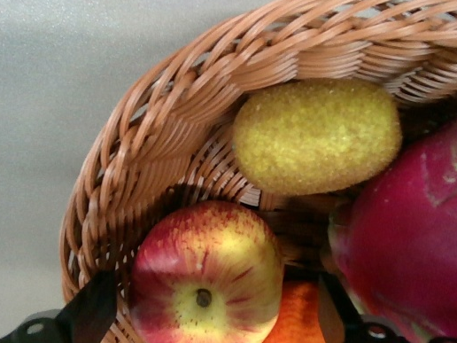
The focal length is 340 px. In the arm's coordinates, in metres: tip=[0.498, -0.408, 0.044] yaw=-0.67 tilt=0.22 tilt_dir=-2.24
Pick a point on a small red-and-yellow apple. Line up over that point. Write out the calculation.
Small red-and-yellow apple: pixel (203, 283)
Where the gripper would land: (217, 293)
Error right in the image ≈ -0.004 m
Error up in the image ≈ 0.023 m
Image right, in the arm's axes = (cos(yaw), sin(yaw)) = (cos(-0.67), sin(-0.67)) = (0.784, -0.621)
Image up, in the arm's axes = (-sin(yaw), cos(yaw)) = (0.621, 0.784)
Move = error right * image right + error up * image up = -0.004 * (0.784, -0.621) + 0.023 * (0.621, 0.784) = (0.011, 0.021) m
Target = tip + move = (0.498, -0.408) + (0.011, 0.021) = (0.509, -0.387) m
Length of the move = sqrt(0.011^2 + 0.021^2) = 0.024 m
Lined up before the move (within 0.02 m)? 0.024 >= 0.02, so no
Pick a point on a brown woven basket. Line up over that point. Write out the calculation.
Brown woven basket: pixel (166, 116)
Where the gripper would land: (217, 293)
Error right in the image ≈ -0.013 m
Error up in the image ≈ 0.089 m
Image right, in the arm's axes = (cos(yaw), sin(yaw)) = (cos(-0.67), sin(-0.67)) = (0.784, -0.621)
Image up, in the arm's axes = (-sin(yaw), cos(yaw)) = (0.621, 0.784)
Move = error right * image right + error up * image up = -0.013 * (0.784, -0.621) + 0.089 * (0.621, 0.784) = (0.045, 0.078) m
Target = tip + move = (0.498, -0.408) + (0.045, 0.078) = (0.543, -0.330) m
Length of the move = sqrt(0.045^2 + 0.078^2) = 0.090 m
Lined up before the move (within 0.02 m)? 0.090 >= 0.02, so no
